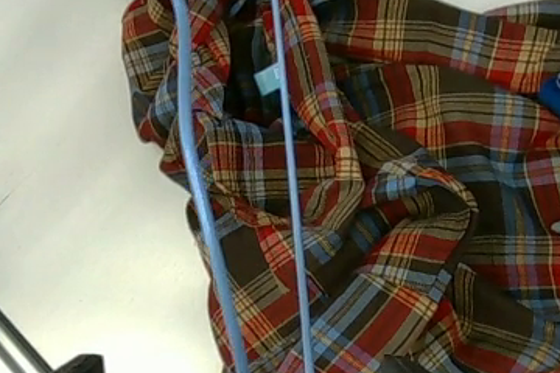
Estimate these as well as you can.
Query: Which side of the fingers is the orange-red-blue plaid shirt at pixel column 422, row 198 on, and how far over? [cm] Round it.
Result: Right: 13 cm.
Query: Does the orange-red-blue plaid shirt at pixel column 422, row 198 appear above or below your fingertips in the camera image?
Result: Above.
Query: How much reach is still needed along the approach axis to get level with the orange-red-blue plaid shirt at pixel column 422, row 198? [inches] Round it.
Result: Approx. 9 in.
